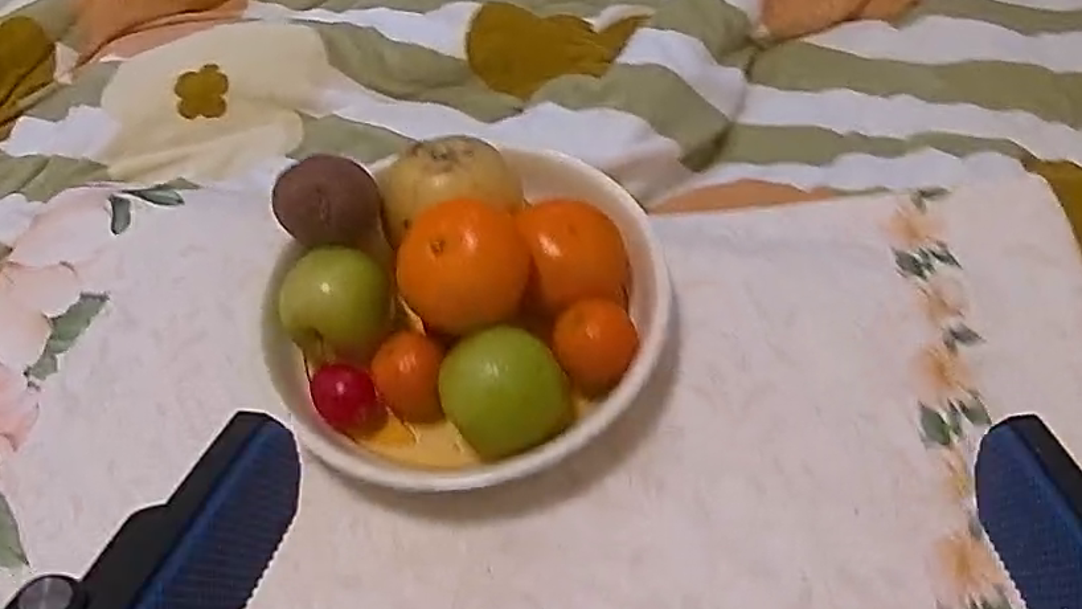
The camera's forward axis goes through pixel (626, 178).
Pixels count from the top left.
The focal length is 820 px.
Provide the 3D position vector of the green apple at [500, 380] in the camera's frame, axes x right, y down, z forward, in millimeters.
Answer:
-53, 75, 322
